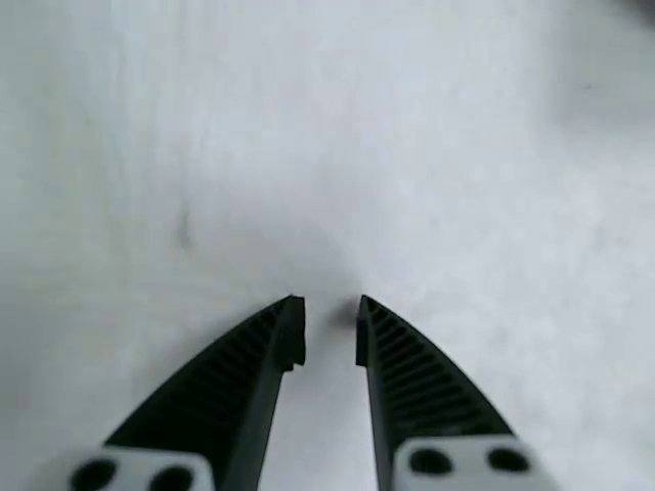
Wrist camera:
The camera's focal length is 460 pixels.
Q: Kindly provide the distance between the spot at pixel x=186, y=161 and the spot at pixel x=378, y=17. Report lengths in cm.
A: 7.6
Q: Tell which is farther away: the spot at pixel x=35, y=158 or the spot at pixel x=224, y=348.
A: spot at pixel x=35, y=158
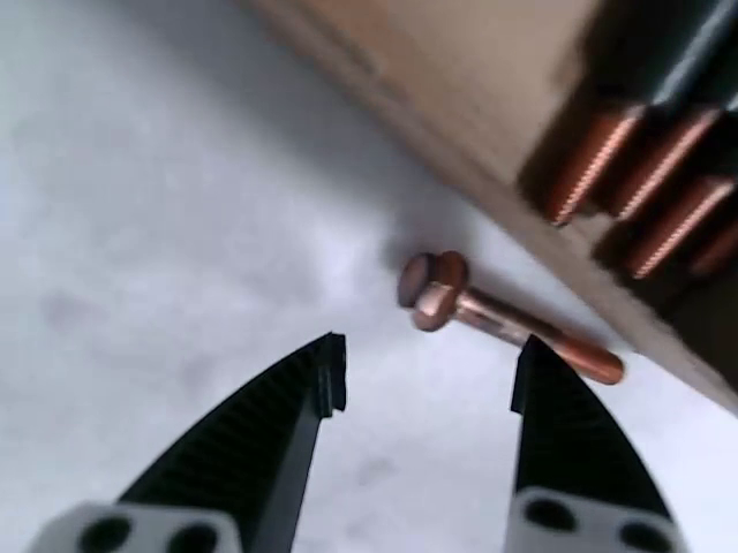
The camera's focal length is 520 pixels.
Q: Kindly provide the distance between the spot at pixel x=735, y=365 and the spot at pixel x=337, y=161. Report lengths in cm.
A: 11.6
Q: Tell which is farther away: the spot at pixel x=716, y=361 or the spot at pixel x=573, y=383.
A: spot at pixel x=716, y=361
